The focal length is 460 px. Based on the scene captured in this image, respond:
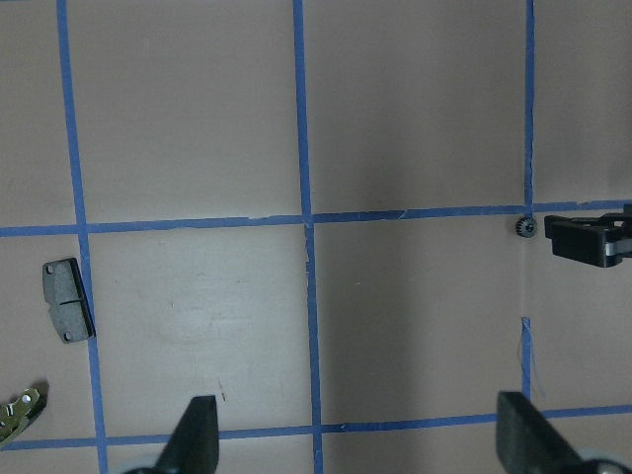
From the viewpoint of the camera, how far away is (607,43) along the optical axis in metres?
0.483

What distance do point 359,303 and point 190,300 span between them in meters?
0.185

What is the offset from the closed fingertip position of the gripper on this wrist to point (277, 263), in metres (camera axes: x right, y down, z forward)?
(-0.058, -0.029, 0.334)

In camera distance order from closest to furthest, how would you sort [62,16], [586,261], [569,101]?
[586,261]
[62,16]
[569,101]

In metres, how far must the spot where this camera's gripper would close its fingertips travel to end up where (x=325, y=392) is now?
0.371

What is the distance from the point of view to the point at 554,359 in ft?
1.707

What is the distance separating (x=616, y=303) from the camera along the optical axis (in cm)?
51.6

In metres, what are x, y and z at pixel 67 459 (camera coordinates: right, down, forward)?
(-0.284, 0.251, 0.510)

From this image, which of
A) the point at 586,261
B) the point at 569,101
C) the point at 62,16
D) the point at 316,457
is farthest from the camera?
the point at 316,457

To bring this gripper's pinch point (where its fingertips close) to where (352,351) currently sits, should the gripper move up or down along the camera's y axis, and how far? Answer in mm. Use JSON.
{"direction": "down", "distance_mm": 70}

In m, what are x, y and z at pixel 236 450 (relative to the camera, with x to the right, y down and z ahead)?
(-0.095, 0.243, 0.516)

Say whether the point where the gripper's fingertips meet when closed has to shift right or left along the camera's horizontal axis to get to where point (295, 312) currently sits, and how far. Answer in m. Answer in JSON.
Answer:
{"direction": "left", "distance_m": 0.039}

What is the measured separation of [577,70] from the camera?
48.5cm

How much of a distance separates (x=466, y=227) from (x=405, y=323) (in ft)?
0.411

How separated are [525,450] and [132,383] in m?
0.472

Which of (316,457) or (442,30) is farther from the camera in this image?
(316,457)

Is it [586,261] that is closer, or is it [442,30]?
[586,261]

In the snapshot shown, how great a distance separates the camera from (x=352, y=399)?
0.515 metres

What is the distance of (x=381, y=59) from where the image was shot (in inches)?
18.73

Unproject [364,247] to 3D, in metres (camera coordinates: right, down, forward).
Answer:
(0.048, 0.012, 0.497)

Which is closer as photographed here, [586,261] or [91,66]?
[586,261]

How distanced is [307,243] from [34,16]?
0.360 m

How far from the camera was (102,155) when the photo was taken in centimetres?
47.5

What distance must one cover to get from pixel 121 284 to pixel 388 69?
36.4 cm

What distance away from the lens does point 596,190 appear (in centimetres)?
50.0

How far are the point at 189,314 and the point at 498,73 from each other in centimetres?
41.9

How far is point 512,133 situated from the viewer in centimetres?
49.0
